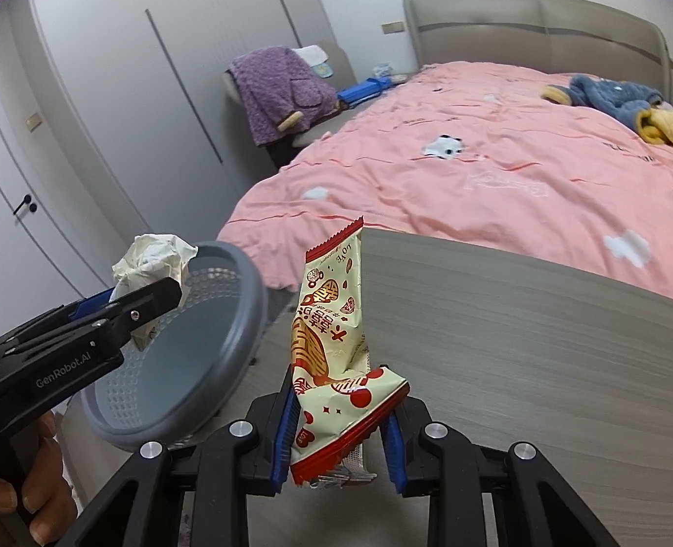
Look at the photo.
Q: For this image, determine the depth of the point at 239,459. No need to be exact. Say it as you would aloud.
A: six centimetres
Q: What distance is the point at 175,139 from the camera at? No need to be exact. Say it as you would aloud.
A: one hundred sixteen centimetres
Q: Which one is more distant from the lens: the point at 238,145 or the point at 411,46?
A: the point at 411,46
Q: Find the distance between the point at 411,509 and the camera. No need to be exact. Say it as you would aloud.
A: thirteen centimetres
